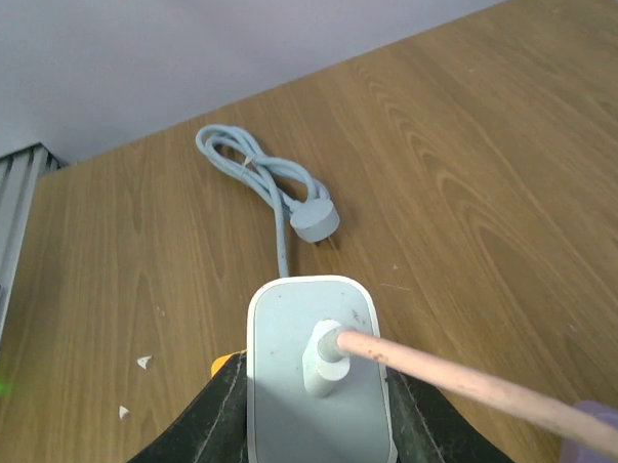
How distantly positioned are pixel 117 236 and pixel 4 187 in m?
0.216

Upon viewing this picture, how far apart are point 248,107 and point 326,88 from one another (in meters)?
0.094

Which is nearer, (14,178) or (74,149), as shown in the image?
(14,178)

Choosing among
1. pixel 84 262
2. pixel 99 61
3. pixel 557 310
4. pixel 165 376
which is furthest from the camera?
pixel 99 61

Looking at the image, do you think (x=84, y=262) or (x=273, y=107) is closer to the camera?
(x=84, y=262)

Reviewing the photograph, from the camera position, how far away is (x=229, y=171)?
39.2 centimetres

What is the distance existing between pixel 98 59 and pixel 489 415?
50.9 centimetres

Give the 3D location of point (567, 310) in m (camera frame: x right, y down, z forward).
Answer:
(0.167, 0.051, 0.253)

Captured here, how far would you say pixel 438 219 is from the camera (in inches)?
12.53

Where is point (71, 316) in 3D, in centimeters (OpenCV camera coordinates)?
(-20.5, 7.3, 34.6)

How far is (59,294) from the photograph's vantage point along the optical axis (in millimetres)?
364

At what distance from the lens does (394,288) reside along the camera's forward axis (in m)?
0.291

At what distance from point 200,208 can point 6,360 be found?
0.669 feet

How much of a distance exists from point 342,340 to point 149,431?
26.0cm

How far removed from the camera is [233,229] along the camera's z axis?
0.363 meters

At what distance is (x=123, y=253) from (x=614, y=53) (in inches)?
20.19

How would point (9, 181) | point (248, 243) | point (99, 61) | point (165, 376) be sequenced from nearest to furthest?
point (165, 376)
point (248, 243)
point (99, 61)
point (9, 181)

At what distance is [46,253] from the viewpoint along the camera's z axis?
40.3 centimetres

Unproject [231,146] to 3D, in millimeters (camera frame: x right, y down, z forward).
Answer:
(-83, -90, 430)

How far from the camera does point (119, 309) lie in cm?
33.8

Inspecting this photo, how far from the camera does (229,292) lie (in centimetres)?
32.3

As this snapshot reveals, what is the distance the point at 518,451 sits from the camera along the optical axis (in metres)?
0.215

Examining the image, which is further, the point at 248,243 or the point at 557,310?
the point at 248,243
